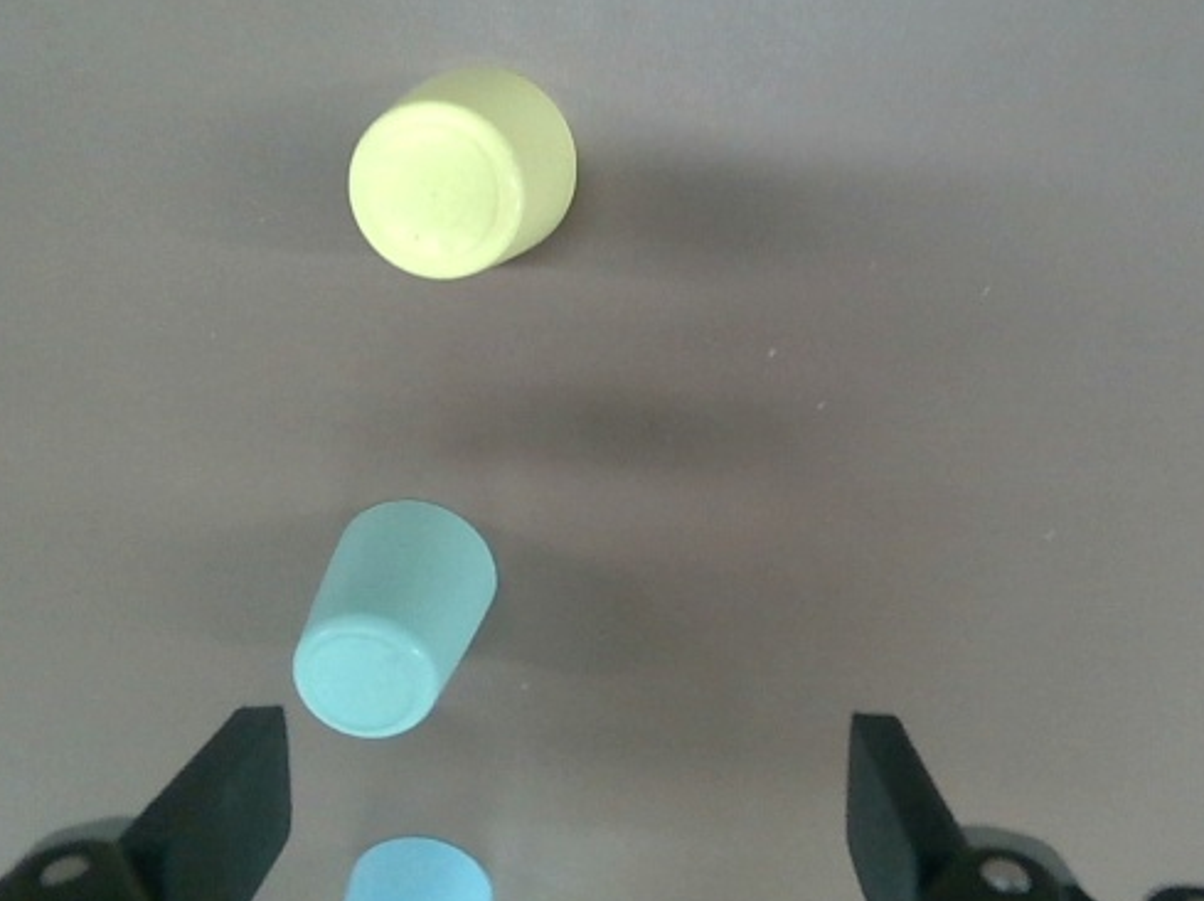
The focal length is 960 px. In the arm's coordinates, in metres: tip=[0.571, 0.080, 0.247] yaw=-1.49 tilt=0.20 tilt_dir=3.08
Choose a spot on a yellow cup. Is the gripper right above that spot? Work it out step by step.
Yellow cup: pixel (464, 173)
Going straight down, the gripper lands at: (625, 346)
Gap right in the image ≈ -0.047 m
Gap up in the image ≈ 0.080 m
Image right, in the arm's axes = (cos(yaw), sin(yaw)) = (cos(-1.49), sin(-1.49)) = (0.081, -0.997)
Image up, in the arm's axes = (-sin(yaw), cos(yaw)) = (0.997, 0.081)
Move = gap right × image right + gap up × image up = -0.047 × (0.081, -0.997) + 0.080 × (0.997, 0.081) = (0.076, 0.053) m
Target = tip + move = (0.571, 0.080) + (0.076, 0.053) = (0.647, 0.133) m
Length of the move = √(0.076² + 0.053²) = 0.093 m
Lined up (within 0.02 m)? 0.093 ≥ 0.02, so no
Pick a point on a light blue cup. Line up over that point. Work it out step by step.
Light blue cup: pixel (407, 587)
Going straight down, the gripper lands at: (625, 346)
Gap right in the image ≈ -0.088 m
Gap up in the image ≈ -0.085 m
Image right, in the arm's axes = (cos(yaw), sin(yaw)) = (cos(-1.49), sin(-1.49)) = (0.081, -0.997)
Image up, in the arm's axes = (-sin(yaw), cos(yaw)) = (0.997, 0.081)
Move = gap right × image right + gap up × image up = -0.088 × (0.081, -0.997) + (-0.085) × (0.997, 0.081) = (-0.092, 0.081) m
Target = tip + move = (0.571, 0.080) + (-0.092, 0.081) = (0.479, 0.161) m
Length of the move = √((-0.092)² + 0.081²) = 0.123 m
Lined up already (within 0.02 m)? 0.123 ≥ 0.02, so no
